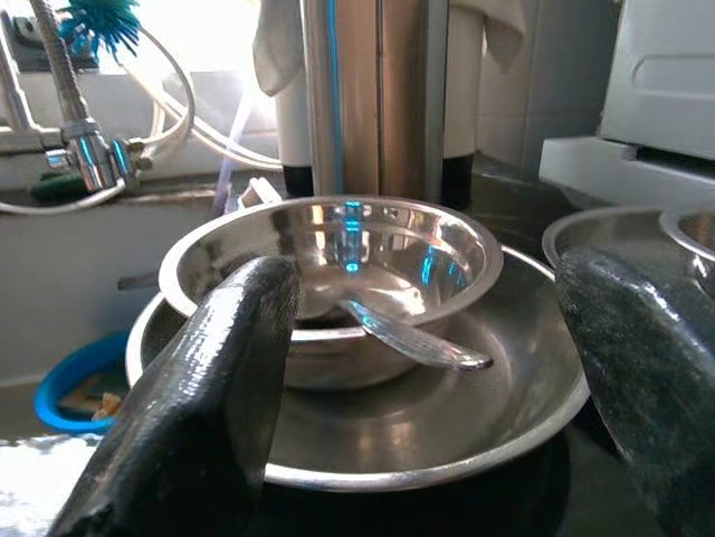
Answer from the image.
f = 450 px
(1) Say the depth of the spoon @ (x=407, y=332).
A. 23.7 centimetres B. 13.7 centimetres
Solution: B
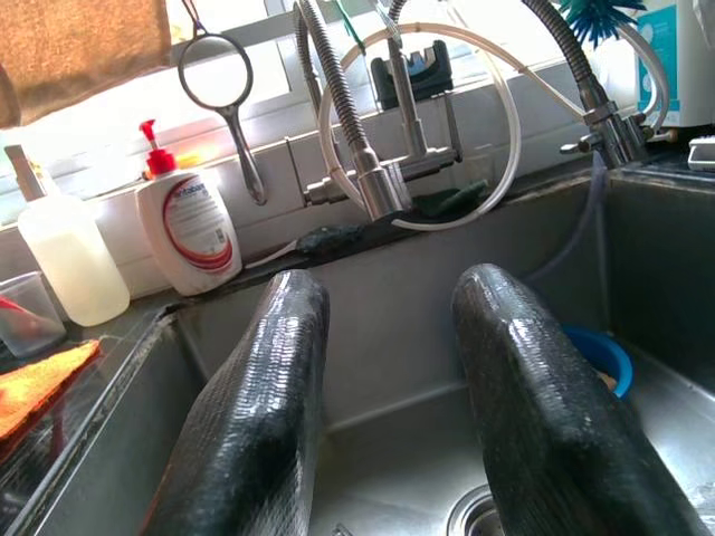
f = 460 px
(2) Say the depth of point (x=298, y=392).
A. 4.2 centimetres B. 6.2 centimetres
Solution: B
